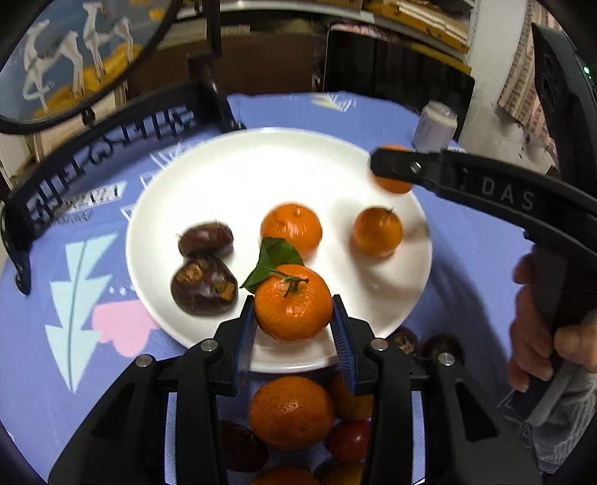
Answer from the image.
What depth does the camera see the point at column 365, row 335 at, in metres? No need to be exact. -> 0.08 metres.
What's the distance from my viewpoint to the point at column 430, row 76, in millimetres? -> 1039 millimetres.
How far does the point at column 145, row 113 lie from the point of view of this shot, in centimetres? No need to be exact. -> 22 centimetres.
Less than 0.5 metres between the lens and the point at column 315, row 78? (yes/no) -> No.
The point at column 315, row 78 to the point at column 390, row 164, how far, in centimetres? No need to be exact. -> 100 centimetres.
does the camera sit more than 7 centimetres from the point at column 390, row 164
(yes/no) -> Yes.
